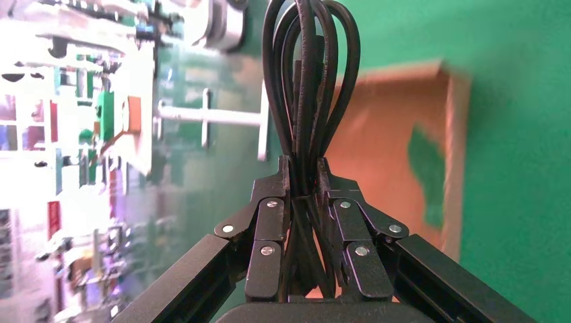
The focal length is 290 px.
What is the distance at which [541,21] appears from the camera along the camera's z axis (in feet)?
0.673

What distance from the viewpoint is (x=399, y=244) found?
10.1cm

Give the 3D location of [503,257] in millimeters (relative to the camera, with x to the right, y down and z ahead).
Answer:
(169, 72, 226)

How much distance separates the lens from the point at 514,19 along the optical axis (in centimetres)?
21.6

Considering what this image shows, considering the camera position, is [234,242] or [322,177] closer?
[234,242]

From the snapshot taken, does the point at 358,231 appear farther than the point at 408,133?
No

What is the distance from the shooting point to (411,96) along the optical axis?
0.923 ft

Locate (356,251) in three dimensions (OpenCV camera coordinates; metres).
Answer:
(0.023, 0.028, 0.095)

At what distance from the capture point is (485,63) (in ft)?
0.760

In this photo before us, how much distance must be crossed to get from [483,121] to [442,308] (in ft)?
0.658

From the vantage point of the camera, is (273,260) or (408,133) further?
(408,133)

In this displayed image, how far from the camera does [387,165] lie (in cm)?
30.3

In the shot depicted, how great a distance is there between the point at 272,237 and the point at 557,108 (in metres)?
0.225

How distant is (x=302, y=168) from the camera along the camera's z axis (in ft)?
0.499

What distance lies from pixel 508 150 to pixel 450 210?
0.211 feet

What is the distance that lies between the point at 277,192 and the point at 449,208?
18.7 centimetres

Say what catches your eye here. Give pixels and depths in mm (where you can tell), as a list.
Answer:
- cord [310, 81]
- box [390, 155]: 300 mm

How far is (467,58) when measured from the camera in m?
0.241
